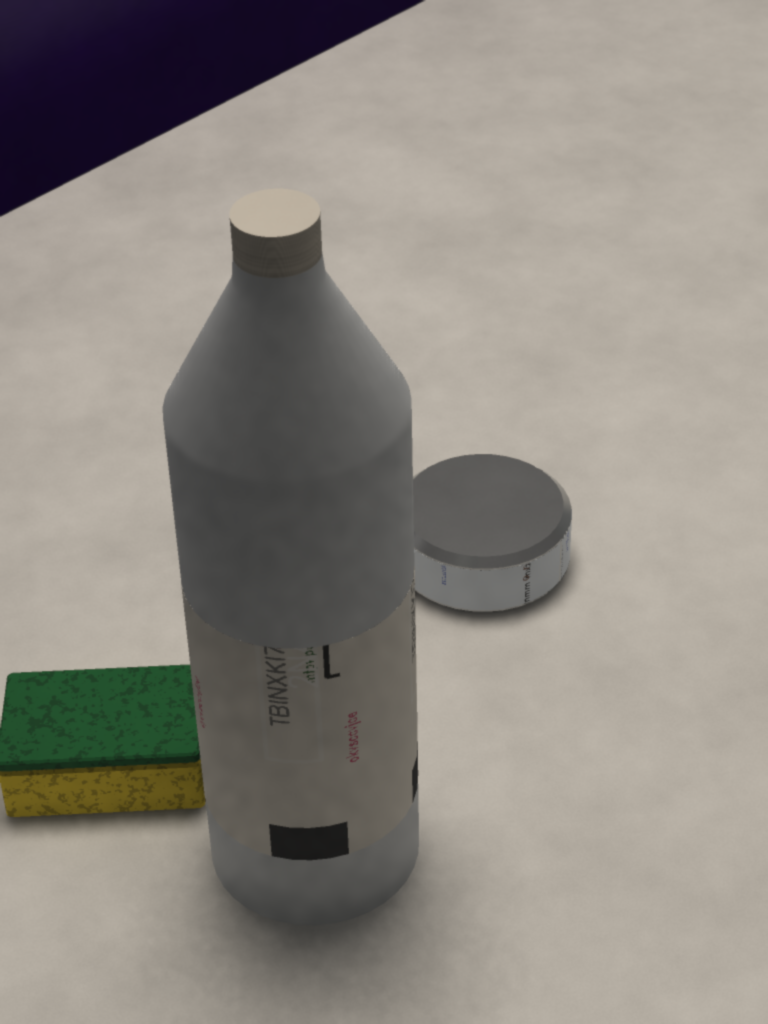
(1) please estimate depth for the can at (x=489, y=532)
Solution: 99.8 cm
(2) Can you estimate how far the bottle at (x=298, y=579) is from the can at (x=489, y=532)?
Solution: 26.6 cm
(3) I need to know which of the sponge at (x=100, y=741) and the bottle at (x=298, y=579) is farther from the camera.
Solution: the sponge
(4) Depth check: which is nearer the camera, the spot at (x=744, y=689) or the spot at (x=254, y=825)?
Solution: the spot at (x=254, y=825)
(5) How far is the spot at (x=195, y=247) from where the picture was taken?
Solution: 125.8 cm
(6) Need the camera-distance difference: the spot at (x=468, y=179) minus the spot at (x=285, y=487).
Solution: 59.3 cm
